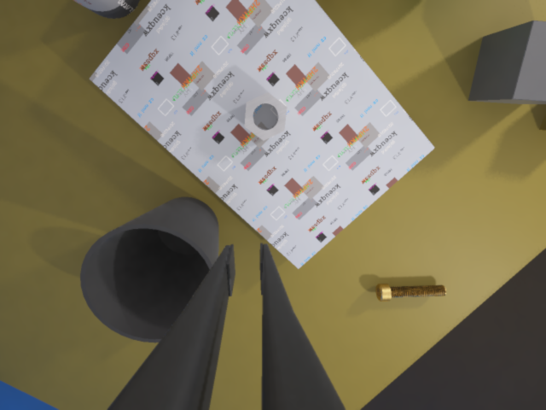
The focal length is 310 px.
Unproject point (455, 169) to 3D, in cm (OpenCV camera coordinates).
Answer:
(18.2, -3.5, 30.8)

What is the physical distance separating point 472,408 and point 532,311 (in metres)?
0.178

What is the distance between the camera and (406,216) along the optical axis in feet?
1.054

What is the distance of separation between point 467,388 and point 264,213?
473 mm

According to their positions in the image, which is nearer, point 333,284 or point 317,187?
point 317,187

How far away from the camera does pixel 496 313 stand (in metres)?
0.529

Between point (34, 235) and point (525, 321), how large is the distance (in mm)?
677

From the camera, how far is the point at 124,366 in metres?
0.365

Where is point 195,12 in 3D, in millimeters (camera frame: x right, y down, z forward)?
(-59, -147, 236)

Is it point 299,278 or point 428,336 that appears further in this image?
point 428,336

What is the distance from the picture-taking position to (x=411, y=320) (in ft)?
1.183

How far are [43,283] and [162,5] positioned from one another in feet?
0.977

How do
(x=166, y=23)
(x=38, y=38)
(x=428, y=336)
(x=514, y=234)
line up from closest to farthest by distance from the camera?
(x=166, y=23), (x=38, y=38), (x=514, y=234), (x=428, y=336)

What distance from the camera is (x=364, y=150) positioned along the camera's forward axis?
272mm

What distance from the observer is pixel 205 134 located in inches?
10.36

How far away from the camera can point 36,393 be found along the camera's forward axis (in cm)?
37.1

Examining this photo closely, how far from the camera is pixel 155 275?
0.278m

